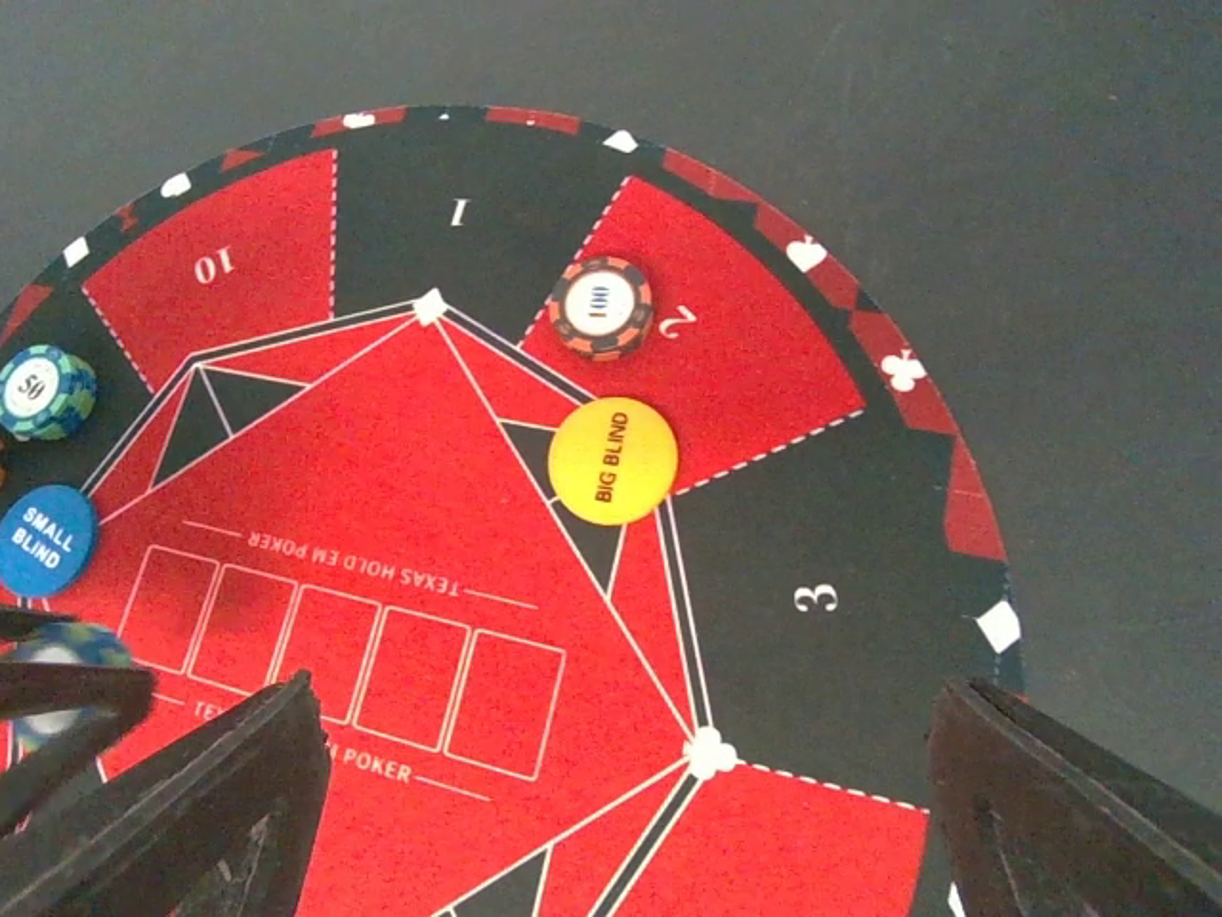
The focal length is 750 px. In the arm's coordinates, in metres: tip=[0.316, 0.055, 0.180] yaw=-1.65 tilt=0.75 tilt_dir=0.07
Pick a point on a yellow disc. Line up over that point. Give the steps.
Yellow disc: pixel (613, 459)
Where the gripper would land: (693, 694)
Error right in the image ≈ -0.027 m
Error up in the image ≈ 0.084 m
Image right, in the arm's axes = (cos(yaw), sin(yaw)) = (cos(-1.65), sin(-1.65)) = (-0.079, -0.997)
Image up, in the arm's axes = (-sin(yaw), cos(yaw)) = (0.997, -0.079)
Move = error right × image right + error up × image up = -0.027 × (-0.079, -0.997) + 0.084 × (0.997, -0.079) = (0.086, 0.020) m
Target = tip + move = (0.316, 0.055) + (0.086, 0.020) = (0.402, 0.075) m
Length of the move = √(0.086² + 0.020²) = 0.088 m
Lined up before moving (within 0.02 m)? 0.088 ≥ 0.02, so no
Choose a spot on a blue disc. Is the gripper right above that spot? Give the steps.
Blue disc: pixel (48, 530)
Where the gripper would land: (693, 694)
Error right in the image ≈ -0.271 m
Error up in the image ≈ 0.067 m
Image right, in the arm's axes = (cos(yaw), sin(yaw)) = (cos(-1.65), sin(-1.65)) = (-0.079, -0.997)
Image up, in the arm's axes = (-sin(yaw), cos(yaw)) = (0.997, -0.079)
Move = error right × image right + error up × image up = -0.271 × (-0.079, -0.997) + 0.067 × (0.997, -0.079) = (0.088, 0.265) m
Target = tip + move = (0.316, 0.055) + (0.088, 0.265) = (0.404, 0.320) m
Length of the move = √(0.088² + 0.265²) = 0.279 m
Lined up (within 0.02 m)? 0.279 ≥ 0.02, so no
